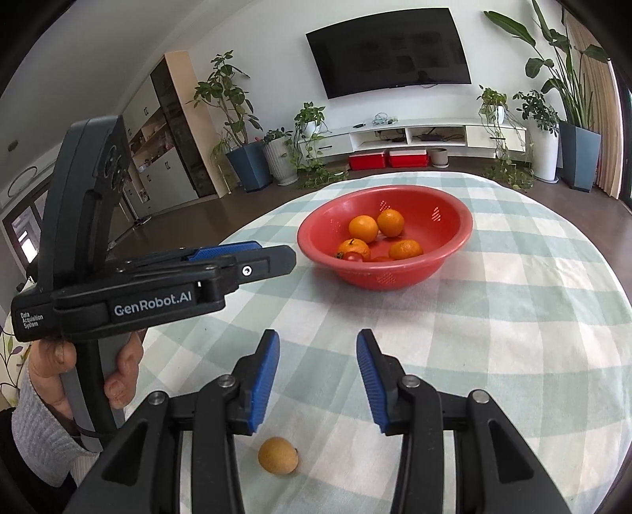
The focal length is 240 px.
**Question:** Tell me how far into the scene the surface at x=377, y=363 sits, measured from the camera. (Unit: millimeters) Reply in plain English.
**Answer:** The camera is separated from the surface at x=377, y=363 by 88 millimeters.

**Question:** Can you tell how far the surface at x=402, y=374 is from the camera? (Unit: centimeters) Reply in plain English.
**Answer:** The surface at x=402, y=374 is at a depth of 8.2 centimeters.

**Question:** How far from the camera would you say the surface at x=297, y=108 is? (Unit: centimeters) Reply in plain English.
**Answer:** The distance from the camera to the surface at x=297, y=108 is 200.3 centimeters.

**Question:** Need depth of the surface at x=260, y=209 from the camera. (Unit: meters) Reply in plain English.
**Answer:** The camera sees the surface at x=260, y=209 at a depth of 2.034 meters.

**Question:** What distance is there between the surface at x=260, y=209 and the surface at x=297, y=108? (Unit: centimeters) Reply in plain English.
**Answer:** The segment joining the surface at x=260, y=209 and the surface at x=297, y=108 has a length of 112.5 centimeters.

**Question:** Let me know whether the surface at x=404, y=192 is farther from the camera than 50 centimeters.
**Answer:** No

